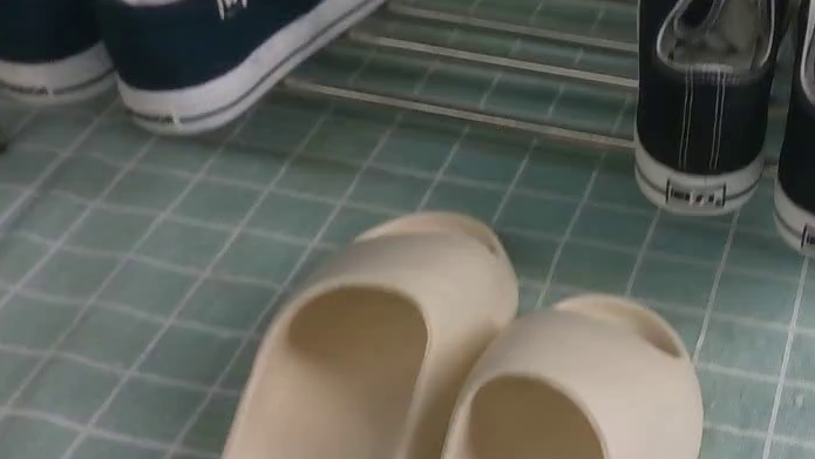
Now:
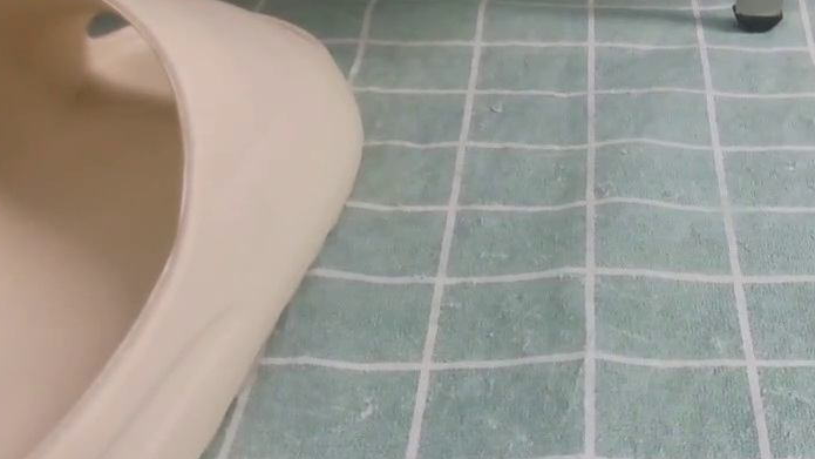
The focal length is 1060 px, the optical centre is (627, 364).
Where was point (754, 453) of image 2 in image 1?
out of view
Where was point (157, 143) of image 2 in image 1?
[574, 439]
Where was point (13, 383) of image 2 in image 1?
out of view
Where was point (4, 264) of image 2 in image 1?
out of view
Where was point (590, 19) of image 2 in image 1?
out of view
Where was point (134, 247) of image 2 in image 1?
out of view
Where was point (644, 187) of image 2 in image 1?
out of view
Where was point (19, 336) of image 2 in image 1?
out of view
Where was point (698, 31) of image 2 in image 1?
out of view
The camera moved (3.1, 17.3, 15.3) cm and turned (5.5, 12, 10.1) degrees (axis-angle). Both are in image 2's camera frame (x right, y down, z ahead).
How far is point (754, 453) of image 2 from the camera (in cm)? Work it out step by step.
Same point in image 1: out of view, so can't triangulate
Estimated depth ≈ 29.6 cm
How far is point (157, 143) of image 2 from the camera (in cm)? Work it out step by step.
Same point in image 1: (574, 439)
Lens distortion: small
Corrected for the turn = (574, 439) rotated by (-5.5, -12, -10.1) degrees = (369, 575)
Disparity in y = 575 - 143 = 432 px
Pixels from centre = 575 - 364 = 211 px
Depth = (focal length * move down - pixels from centre * move ahead) / disparity = (1060 * 17.3 - 211 * 15.3) / 432 = (18338 - 3228.3) / 432 = 15109.7 / 432 = 35.0 cm
